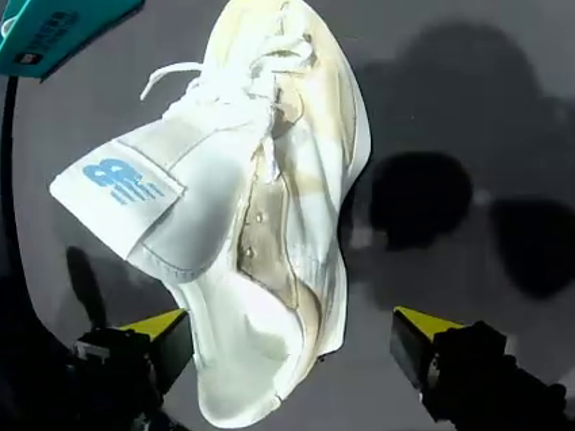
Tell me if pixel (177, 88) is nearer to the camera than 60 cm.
yes
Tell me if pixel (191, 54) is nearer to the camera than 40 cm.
yes
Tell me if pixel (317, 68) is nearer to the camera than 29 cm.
yes
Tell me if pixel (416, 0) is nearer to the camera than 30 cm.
yes
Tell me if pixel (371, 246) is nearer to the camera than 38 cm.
yes
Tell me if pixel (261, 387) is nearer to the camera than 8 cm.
no
